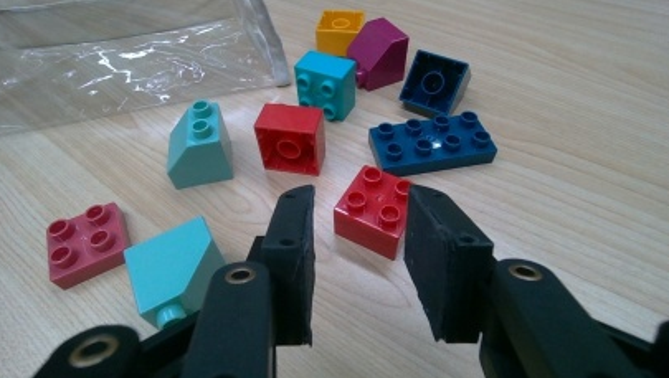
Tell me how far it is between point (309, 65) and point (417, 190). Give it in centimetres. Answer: 13.9
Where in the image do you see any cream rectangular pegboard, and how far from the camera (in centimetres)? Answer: Not found
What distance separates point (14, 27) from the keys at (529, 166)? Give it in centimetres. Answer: Not in view
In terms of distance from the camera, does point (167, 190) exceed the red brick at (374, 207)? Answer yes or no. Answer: Yes
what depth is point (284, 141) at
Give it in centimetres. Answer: 18.2
